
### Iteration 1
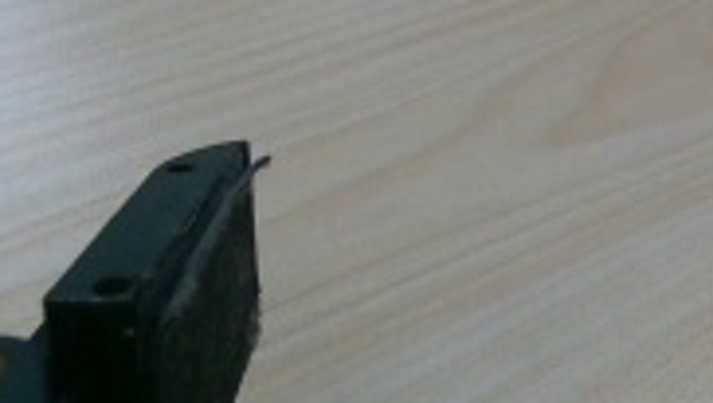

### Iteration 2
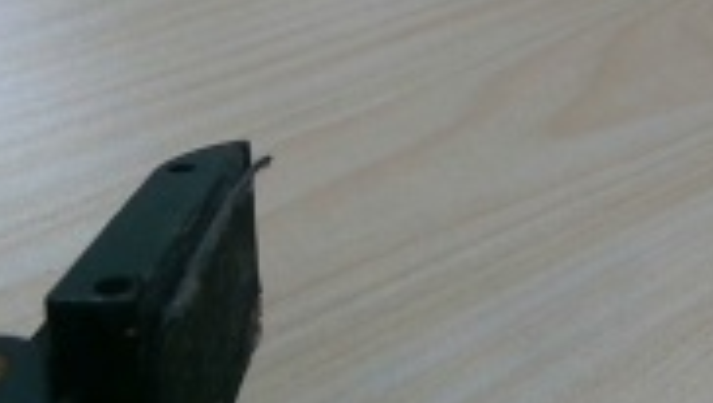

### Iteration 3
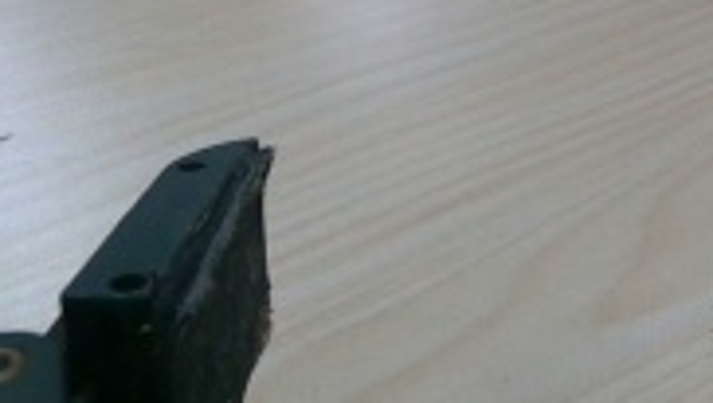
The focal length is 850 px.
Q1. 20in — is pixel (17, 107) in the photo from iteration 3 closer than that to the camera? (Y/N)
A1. Y.

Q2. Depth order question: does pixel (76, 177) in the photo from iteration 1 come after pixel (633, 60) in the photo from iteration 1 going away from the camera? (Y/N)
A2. N.

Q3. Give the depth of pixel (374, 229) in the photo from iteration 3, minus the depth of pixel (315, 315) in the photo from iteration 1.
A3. 2in.

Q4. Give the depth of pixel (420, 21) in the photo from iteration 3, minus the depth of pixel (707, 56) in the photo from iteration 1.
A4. 3in.

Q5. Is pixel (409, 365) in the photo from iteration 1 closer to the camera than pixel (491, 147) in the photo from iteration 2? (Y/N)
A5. Y.

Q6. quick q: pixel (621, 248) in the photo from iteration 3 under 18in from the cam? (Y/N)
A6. Y.

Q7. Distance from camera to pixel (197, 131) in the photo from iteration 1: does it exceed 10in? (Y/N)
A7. N.

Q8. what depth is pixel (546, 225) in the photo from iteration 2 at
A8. ~7in.

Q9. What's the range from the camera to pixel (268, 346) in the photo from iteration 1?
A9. ~6in.

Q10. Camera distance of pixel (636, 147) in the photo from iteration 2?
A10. ~8in.

